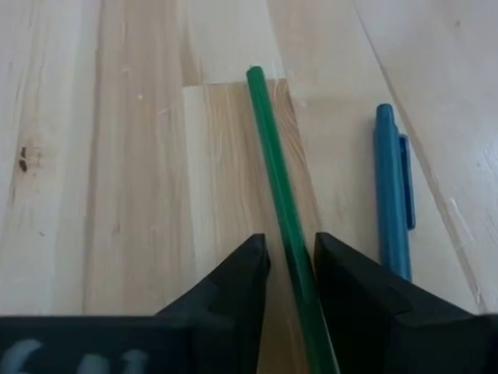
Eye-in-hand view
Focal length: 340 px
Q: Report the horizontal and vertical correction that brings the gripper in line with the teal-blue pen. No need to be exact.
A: right by 3 cm; up by 2 cm
